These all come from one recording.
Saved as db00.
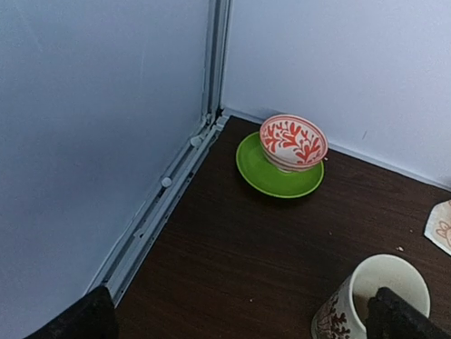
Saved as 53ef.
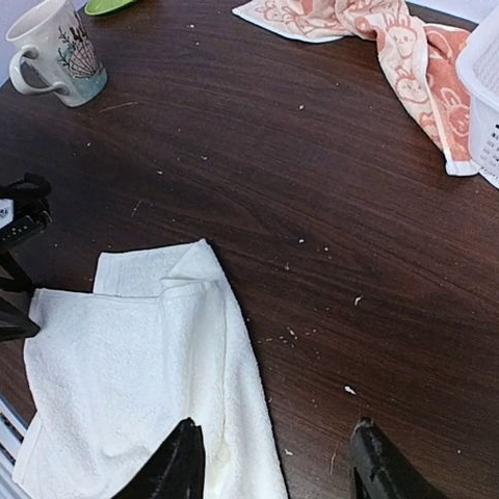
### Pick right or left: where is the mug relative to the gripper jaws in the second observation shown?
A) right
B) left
B

